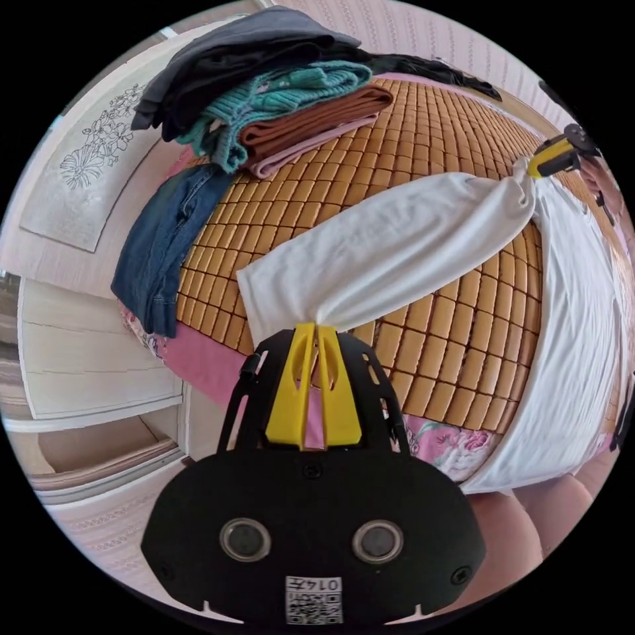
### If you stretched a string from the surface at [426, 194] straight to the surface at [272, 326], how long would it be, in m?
It comes to 0.259 meters.

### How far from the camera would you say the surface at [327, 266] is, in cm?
It's roughly 20.6 centimeters from the lens.

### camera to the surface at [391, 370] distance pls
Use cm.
17.9 centimeters from the camera.

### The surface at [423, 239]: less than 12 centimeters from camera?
Nope

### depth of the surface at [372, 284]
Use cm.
Looks like 18.7 centimeters.

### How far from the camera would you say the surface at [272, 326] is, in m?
0.216 meters or so.

